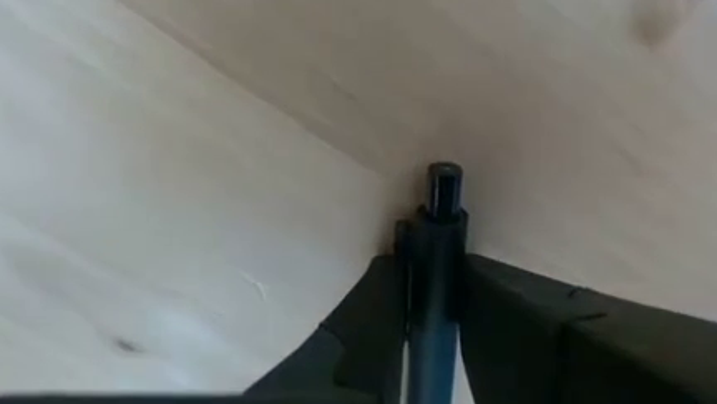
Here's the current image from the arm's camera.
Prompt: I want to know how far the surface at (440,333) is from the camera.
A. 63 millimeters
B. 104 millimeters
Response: B

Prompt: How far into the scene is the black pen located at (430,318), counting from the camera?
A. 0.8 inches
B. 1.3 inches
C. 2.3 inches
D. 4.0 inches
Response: D

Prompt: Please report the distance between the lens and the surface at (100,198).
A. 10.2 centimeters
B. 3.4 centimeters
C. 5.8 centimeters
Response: A

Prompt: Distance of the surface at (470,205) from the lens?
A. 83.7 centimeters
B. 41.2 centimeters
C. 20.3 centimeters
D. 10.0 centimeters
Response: D

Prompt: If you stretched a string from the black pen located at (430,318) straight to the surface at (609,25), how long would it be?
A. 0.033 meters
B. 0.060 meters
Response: B

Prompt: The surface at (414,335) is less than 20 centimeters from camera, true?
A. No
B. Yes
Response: B

